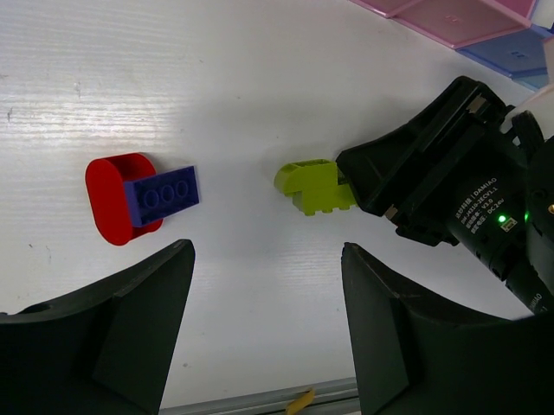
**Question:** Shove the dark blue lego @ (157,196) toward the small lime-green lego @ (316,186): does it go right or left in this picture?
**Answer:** Right

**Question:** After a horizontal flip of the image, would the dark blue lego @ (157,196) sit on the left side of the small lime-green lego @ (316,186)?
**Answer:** No

